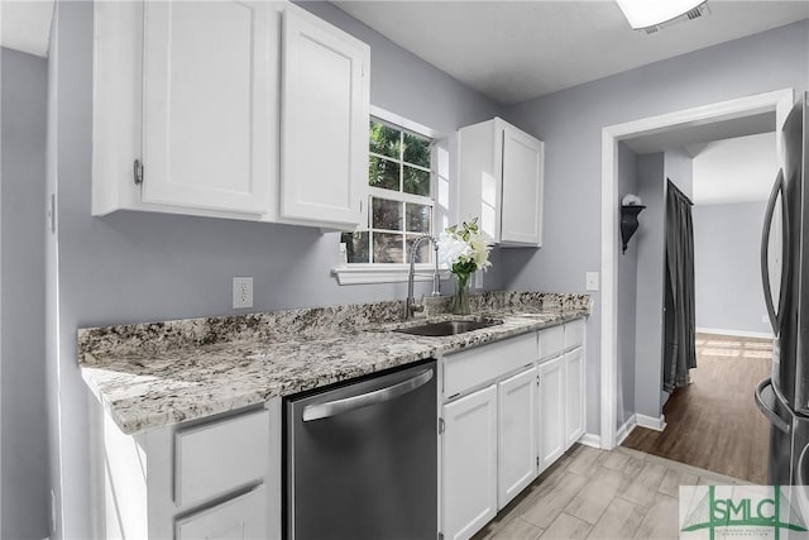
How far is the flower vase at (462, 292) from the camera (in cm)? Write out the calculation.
Endpoints: (463, 273), (461, 315)
True size ≈ 24.9 cm
Apparent size = √((463 − 461)² + (315 − 273)²) = 42 px
Focal length ≈ 410 px
Distance = focal length × true size ÷ apparent size = 410 × 24.9 ÷ 42 = 243.1 cm
